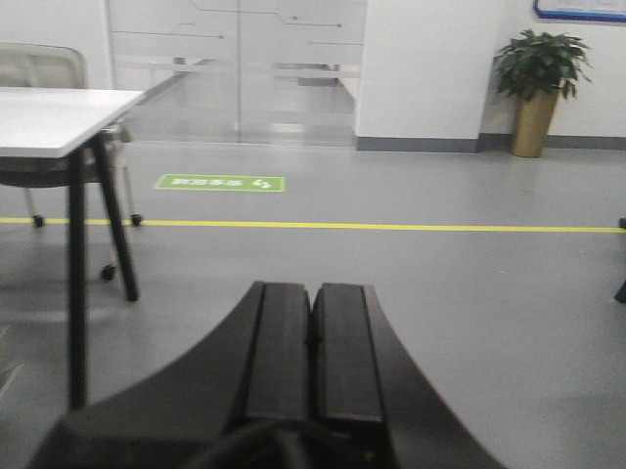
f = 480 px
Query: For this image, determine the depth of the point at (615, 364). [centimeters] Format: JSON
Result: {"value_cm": 153.5}
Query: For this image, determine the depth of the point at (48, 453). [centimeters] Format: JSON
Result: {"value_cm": 5.9}
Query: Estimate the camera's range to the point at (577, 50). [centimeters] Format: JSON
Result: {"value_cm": 353.2}
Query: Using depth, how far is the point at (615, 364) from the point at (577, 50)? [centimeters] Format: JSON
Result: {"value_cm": 278.9}
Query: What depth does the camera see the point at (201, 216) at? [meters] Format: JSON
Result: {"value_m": 2.506}
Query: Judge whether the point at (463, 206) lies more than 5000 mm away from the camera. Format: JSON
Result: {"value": false}
